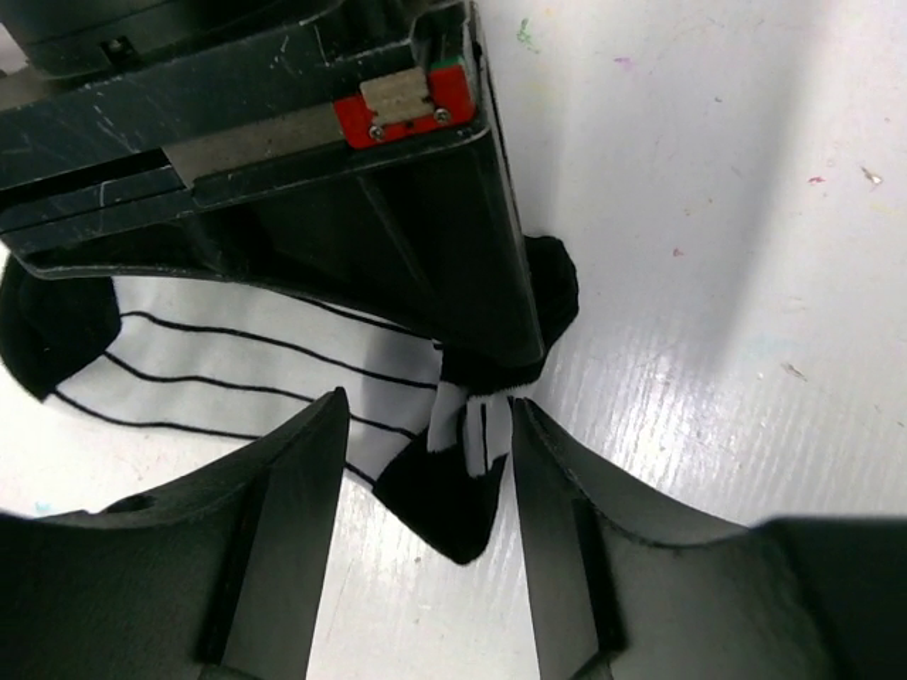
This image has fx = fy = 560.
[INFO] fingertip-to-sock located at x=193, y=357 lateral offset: left: 3.2 inches
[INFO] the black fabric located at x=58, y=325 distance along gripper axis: 1.1 inches
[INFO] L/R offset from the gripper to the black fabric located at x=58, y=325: left: 4.5 inches
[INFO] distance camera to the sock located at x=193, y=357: 7.3 inches
